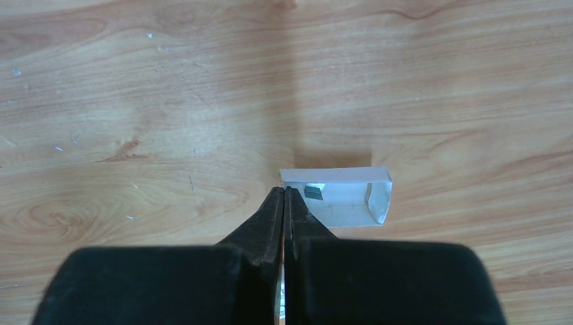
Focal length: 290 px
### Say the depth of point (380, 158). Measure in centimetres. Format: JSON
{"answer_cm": 16}

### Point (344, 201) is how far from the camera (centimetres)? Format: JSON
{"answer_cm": 15}

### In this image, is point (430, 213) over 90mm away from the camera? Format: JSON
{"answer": true}

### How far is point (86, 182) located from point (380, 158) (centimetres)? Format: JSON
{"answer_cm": 17}

